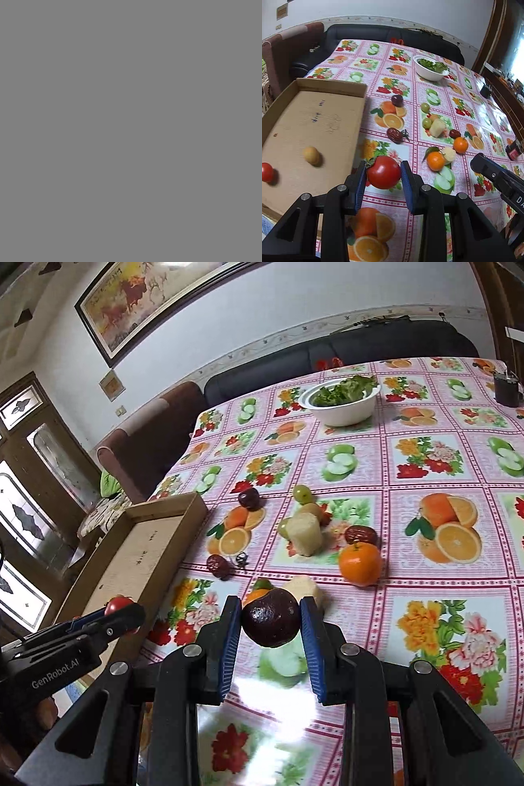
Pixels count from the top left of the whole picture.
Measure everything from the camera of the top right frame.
Camera-to-yellow fruit near column 311, row 155 range? Answer in inches. Round it. Answer: Approximately 6 inches.
Where along the depth axis is the cardboard tray near column 333, row 87, counting from the camera? Answer in inches. Round it. Answer: Roughly 10 inches from the viewpoint.
Between the point at column 478, row 92 and the point at column 416, row 45, which is nearer the lens? Answer: Closer: the point at column 478, row 92
Is it the point at column 307, row 200 or the point at column 485, row 142 that's farther from the camera? Answer: The point at column 485, row 142 is the more distant one.
I'm wondering how far the cardboard tray near column 333, row 87 is from the yellow fruit near column 311, row 155. Answer in inches. Round it. Answer: I'd say 7 inches.
Please identify which of the point at column 382, row 70 and the point at column 405, row 114 is nearest the camera. Answer: Going with the point at column 405, row 114.
